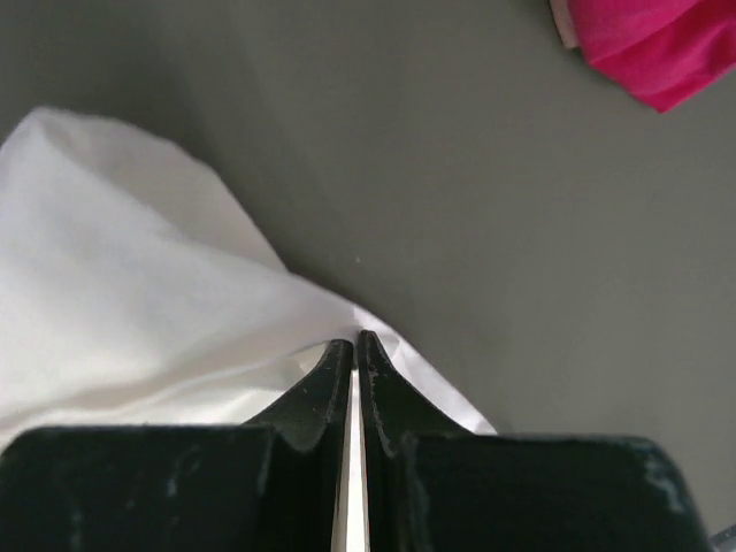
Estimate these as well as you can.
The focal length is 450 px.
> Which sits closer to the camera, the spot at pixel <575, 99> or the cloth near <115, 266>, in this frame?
The cloth near <115, 266>.
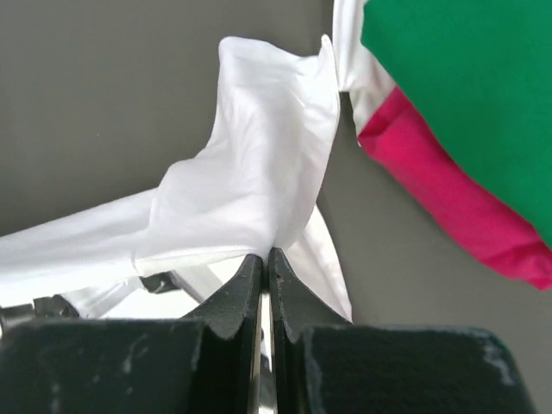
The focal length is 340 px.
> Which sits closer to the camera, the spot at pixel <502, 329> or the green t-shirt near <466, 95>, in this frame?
The green t-shirt near <466, 95>.
